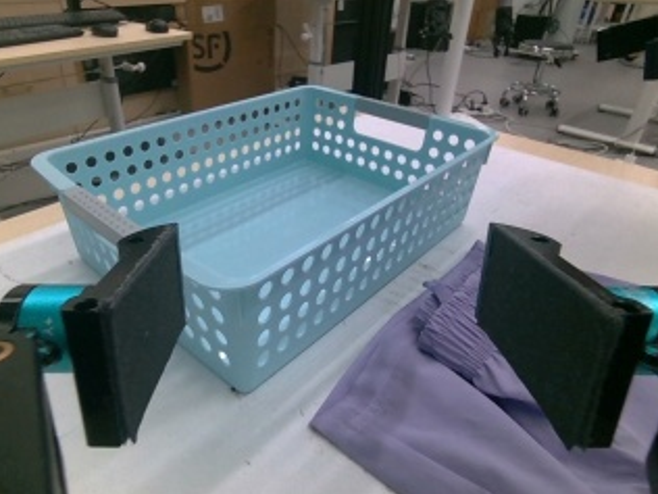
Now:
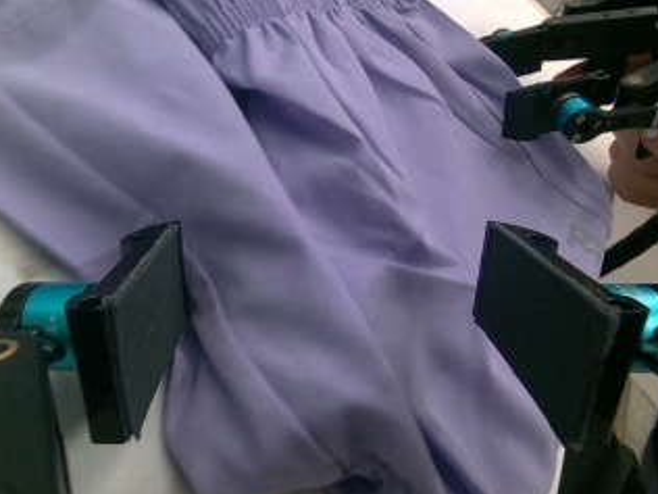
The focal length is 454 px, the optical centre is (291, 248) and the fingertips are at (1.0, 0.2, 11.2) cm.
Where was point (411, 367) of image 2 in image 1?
out of view
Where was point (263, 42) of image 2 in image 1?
[498, 366]
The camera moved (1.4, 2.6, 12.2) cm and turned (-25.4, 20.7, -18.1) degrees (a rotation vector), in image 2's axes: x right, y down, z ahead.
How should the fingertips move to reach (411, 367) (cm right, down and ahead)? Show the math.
Same point in image 1: out of view, so can't triangulate
Depth ≈ 9.9 cm
Right of the camera = (x - centre x) × depth / focal length = (411 - 291) × 9.9 / 454 = 2.6 cm
Down from the camera = (y - centre y) × depth / focal length = (367 - 248) × 9.9 / 454 = 2.6 cm
From the fingertips = (right, down, depth) - fingertips = (2.6, 2.6, 9.9) - (1.0, 0.2, 11.2) = (1.6, 2.4, -1.3) cm
Between the fingers? no
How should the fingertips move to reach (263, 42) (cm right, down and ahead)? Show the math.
Same point in image 1: (498, 366)
Lens distortion: small
Without the rotation = (498, 366) rotated by (25.4, -20.7, 18.1) degrees = (307, 189)
Disparity in y = 189 - 42 = 147 px
Pixels from centre = 189 - 248 = -59 px
Depth = (focal length × move down - pixels from centre × move ahead) / disparity = (454 × 2.6 - (-59) × 12.2) / 147 = (1180.4 - (-719.8)) / 147 = 1900.2 / 147 = 12.9 cm
Right of the camera = (x - centre x) × depth / focal length = (263 - 291) × 12.9 / 454 = -0.8 cm
Down from the camera = (y - centre y) × depth / focal length = (42 - 248) × 12.9 / 454 = -5.9 cm
From the fingertips = (right, down, depth) - fingertips = (-0.8, -5.9, 12.9) - (1.0, 0.2, 11.2) = (-1.8, -6.1, 1.7) cm
Between the fingers? no
